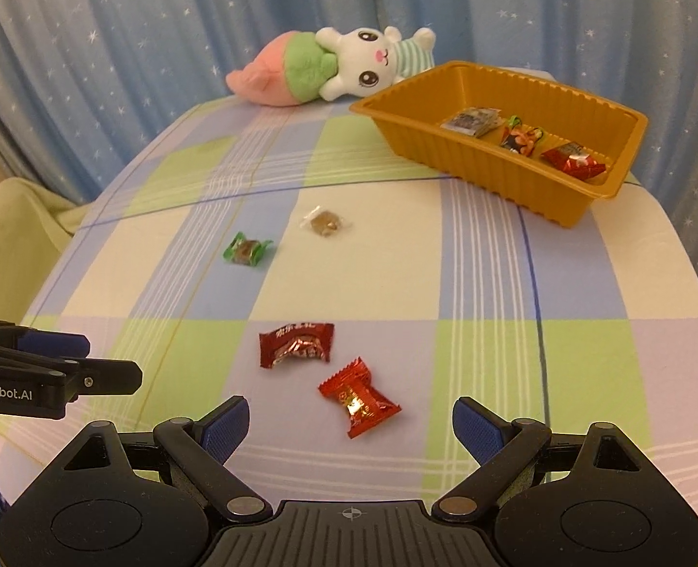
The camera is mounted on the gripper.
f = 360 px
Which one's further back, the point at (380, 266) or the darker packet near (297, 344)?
point at (380, 266)

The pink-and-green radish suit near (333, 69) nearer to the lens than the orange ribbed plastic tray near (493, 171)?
No

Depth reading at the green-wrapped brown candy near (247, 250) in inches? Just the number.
12.6

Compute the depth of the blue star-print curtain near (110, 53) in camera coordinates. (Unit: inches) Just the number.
26.4

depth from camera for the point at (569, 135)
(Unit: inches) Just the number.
13.9

